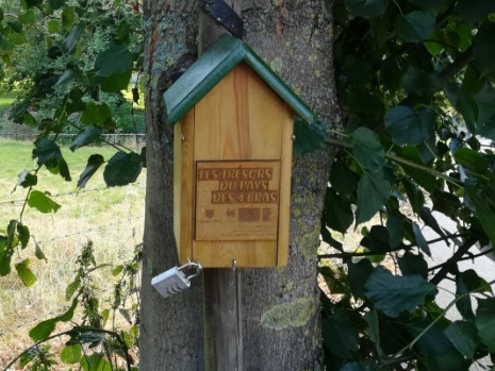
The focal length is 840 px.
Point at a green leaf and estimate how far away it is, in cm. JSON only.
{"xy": [396, 291], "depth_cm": 111.0}
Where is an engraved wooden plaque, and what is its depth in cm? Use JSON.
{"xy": [236, 200], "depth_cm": 99.8}
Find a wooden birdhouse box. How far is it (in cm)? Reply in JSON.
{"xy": [232, 158], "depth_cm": 98.8}
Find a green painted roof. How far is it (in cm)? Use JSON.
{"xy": [218, 71], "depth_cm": 93.6}
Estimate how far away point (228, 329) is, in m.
1.071
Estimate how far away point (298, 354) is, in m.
1.149
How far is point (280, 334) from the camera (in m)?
1.133
